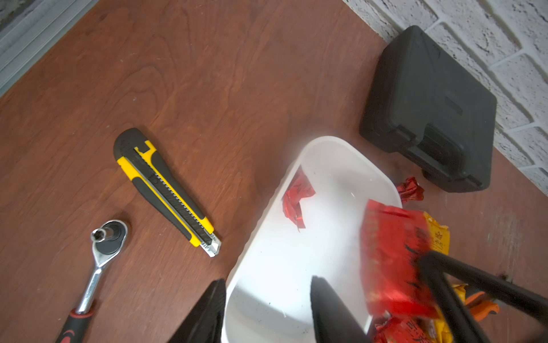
Input: What distance is the spot at pixel <490, 126> from the camera at?
Output: In camera coordinates, the spot at pixel <490, 126> has a depth of 34.4 cm.
Input: Does the camera see the spot at pixel <107, 81> at a greater distance than the spot at pixel <454, 19>? (Y/N)
Output: N.
Input: What's the distance from my viewpoint to the spot at pixel <143, 70>?
Output: The camera sees the spot at pixel <143, 70> at a depth of 24.5 cm.
Input: Could you estimate how far the spot at pixel <412, 119> is from the camera?
Output: The spot at pixel <412, 119> is at a depth of 28.9 cm.
Input: Straight-line distance, the spot at pixel <44, 323> to the spot at pixel <412, 119>?
Output: The distance from the spot at pixel <44, 323> to the spot at pixel <412, 119> is 49.7 cm.
Input: Give me the depth of the spot at pixel <44, 323>.
Output: The camera's distance to the spot at pixel <44, 323> comes out to 18.8 cm.
Input: What is the distance between the camera and the spot at pixel <79, 275>?
Output: The spot at pixel <79, 275> is at a depth of 20.0 cm.
